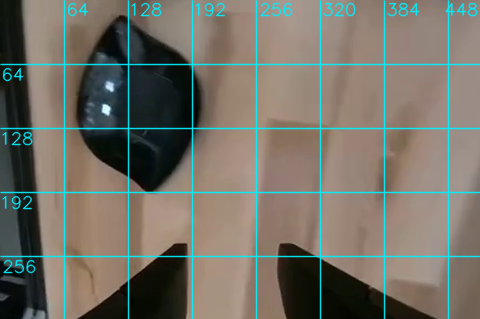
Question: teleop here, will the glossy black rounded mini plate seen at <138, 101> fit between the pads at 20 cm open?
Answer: yes

